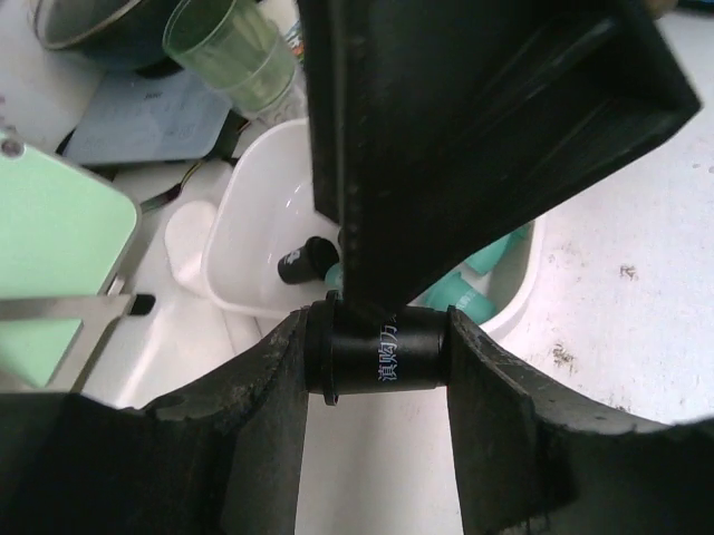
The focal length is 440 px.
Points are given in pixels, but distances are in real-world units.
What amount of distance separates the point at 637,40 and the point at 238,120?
43.9cm

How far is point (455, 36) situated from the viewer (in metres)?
0.08

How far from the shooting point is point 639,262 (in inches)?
10.32

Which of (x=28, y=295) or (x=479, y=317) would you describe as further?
(x=28, y=295)

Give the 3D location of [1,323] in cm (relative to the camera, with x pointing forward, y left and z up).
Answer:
(36.0, 29.6, -4.5)

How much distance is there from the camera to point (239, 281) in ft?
1.17

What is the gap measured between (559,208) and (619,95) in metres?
0.23

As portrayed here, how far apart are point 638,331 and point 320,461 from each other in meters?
0.22

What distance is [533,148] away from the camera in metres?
0.09

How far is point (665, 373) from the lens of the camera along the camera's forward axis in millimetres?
236

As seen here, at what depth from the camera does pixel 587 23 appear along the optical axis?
7.3 cm

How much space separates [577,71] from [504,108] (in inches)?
0.61

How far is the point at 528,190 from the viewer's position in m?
0.09

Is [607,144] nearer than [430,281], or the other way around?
[607,144]

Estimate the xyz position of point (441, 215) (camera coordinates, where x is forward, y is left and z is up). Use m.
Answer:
(0.097, -0.019, 0.012)

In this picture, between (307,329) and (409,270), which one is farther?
(307,329)

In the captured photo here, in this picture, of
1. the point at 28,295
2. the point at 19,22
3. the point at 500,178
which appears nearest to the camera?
the point at 500,178

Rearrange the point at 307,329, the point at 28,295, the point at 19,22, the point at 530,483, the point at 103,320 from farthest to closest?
the point at 19,22 > the point at 103,320 > the point at 28,295 > the point at 307,329 > the point at 530,483

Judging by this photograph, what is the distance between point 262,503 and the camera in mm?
81

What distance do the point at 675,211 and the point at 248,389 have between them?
287mm

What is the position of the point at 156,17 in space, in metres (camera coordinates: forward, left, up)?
(0.413, 0.192, 0.241)

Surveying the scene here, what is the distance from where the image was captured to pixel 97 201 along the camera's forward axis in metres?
0.40

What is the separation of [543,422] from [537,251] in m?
0.17
